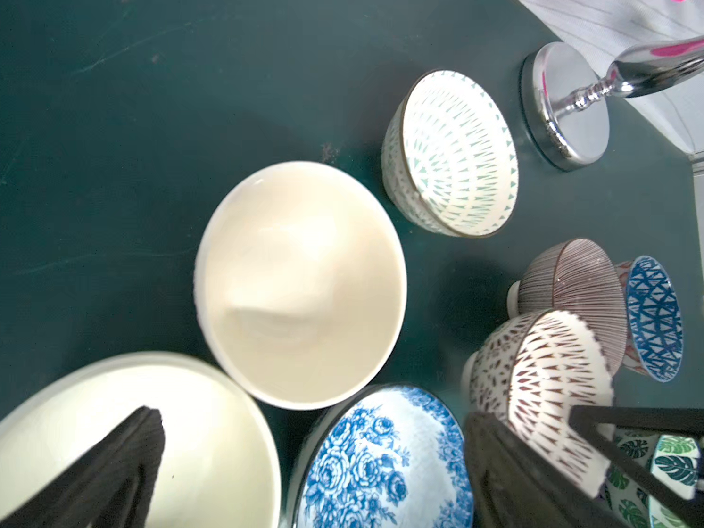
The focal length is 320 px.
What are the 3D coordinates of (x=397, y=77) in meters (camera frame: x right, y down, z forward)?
(0.039, -0.156, 0.283)

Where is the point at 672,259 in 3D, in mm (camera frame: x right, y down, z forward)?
(476, -8, 538)

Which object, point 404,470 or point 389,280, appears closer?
point 389,280

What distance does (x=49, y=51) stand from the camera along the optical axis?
151 millimetres

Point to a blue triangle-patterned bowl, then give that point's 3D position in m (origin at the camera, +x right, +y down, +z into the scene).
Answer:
(654,317), at (0.314, 0.052, 0.377)

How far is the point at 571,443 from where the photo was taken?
0.821ft

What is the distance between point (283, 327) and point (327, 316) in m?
0.029

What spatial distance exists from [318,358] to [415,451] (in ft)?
0.320

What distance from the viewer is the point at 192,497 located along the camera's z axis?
0.151 meters

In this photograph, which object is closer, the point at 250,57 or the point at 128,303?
the point at 128,303

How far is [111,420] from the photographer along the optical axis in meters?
0.127

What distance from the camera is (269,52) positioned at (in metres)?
0.221

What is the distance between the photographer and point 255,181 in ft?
0.495

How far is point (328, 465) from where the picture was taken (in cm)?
20.6

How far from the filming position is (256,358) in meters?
0.168

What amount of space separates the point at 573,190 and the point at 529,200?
0.296 feet

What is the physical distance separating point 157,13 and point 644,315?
0.516 meters

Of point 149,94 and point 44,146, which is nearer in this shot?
point 44,146
